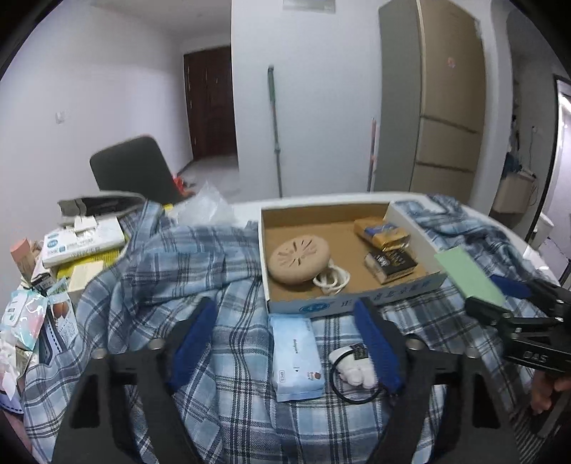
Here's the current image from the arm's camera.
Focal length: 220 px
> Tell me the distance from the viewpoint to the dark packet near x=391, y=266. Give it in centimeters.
26.2 centimeters
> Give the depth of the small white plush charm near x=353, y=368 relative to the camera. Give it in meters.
0.161 meters
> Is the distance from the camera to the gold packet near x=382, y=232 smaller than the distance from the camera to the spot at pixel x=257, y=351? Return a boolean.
false
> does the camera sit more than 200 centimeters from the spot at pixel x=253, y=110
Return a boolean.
false
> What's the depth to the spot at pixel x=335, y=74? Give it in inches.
41.0 inches
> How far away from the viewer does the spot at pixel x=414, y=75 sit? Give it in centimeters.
72.0 centimeters
